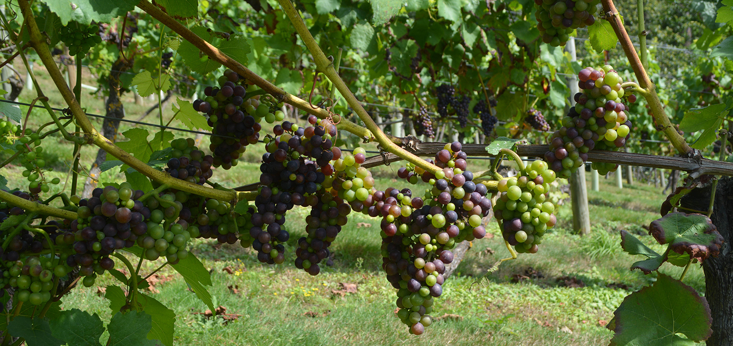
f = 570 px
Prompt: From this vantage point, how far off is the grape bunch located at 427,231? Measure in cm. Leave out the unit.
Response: 54.8

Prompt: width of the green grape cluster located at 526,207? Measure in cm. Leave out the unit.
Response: 6.0

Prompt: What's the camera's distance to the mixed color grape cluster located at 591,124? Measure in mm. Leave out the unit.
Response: 610

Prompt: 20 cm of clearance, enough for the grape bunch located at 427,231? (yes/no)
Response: Yes.

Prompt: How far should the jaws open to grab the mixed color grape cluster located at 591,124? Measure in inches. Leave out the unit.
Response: 2.7

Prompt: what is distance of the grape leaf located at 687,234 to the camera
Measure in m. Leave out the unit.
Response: 0.613

